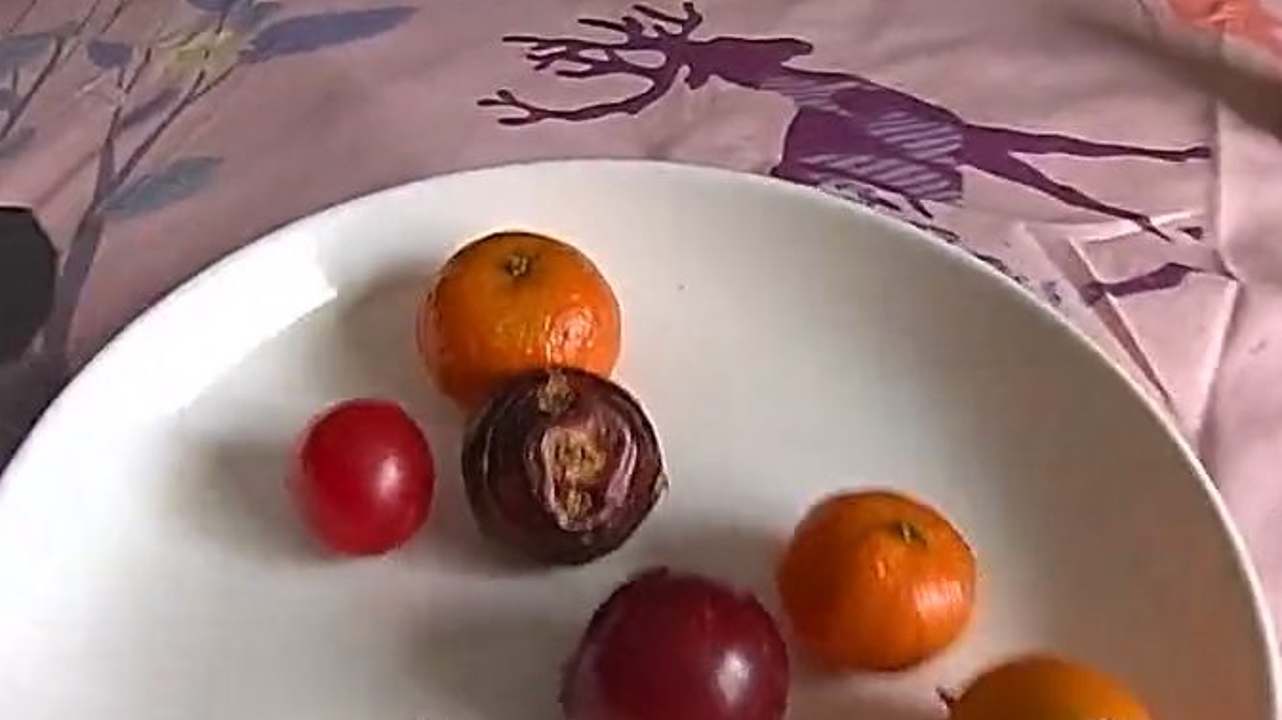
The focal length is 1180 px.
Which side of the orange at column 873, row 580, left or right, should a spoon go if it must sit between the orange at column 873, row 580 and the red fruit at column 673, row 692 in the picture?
left
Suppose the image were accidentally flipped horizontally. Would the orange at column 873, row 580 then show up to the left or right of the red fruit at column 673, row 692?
left
